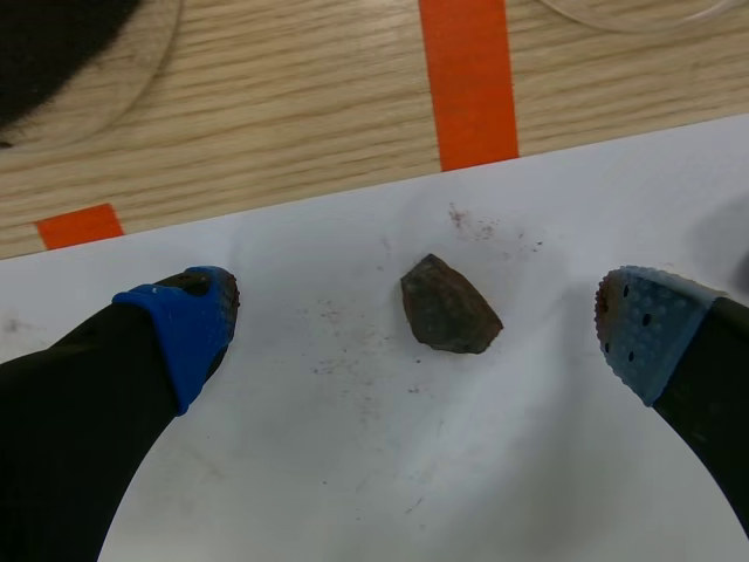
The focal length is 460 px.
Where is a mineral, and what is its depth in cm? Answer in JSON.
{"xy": [447, 307], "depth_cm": 10.8}
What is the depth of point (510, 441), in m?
0.14
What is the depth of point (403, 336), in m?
0.13
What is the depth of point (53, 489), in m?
0.06
